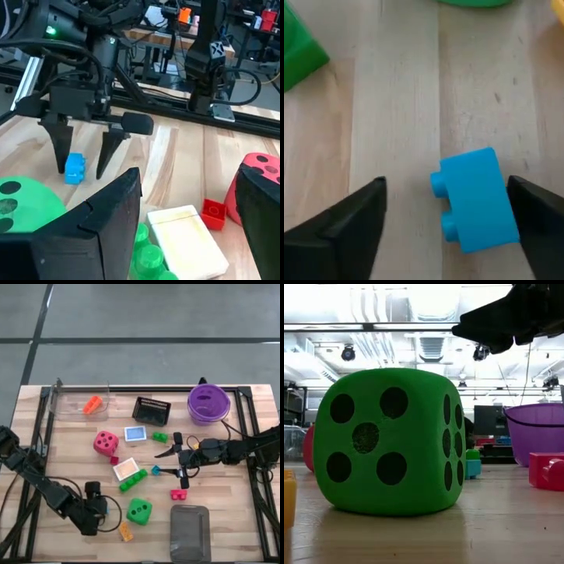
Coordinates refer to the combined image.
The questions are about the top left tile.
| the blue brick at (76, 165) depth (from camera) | 35.1 centimeters |
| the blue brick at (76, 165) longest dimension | 4.5 centimeters |
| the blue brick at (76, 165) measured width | 2.7 centimeters |
